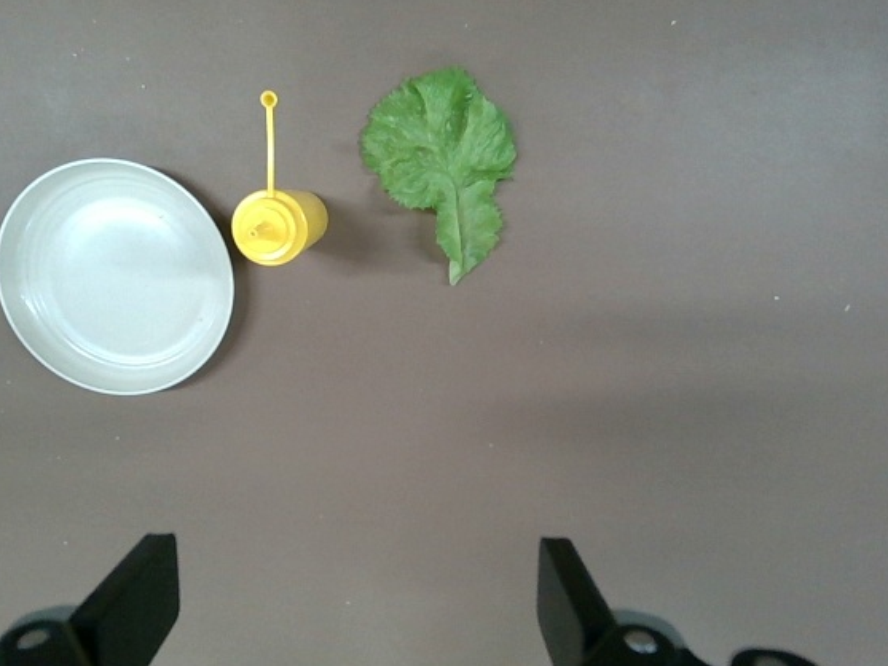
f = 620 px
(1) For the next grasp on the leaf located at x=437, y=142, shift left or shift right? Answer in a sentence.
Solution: Relative to my fingers, the leaf located at x=437, y=142 is on my right.
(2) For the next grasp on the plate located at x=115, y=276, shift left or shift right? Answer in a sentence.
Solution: Relative to my fingers, the plate located at x=115, y=276 is on my left.
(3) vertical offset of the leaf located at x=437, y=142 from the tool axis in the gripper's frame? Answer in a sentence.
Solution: The up/down move of the end effector in its own frame that lines it up with the leaf located at x=437, y=142 is 169 millimetres up.
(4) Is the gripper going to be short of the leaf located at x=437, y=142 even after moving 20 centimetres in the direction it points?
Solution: Yes
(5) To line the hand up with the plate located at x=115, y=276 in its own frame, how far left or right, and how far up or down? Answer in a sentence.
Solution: Aligning the claw with the plate located at x=115, y=276 in the gripper's frame takes 233 millimetres left and 61 millimetres up.
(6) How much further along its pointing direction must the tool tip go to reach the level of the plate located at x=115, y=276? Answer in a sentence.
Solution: Measured along the approach axis, the fingertips are short of the plate located at x=115, y=276 by 376 millimetres.
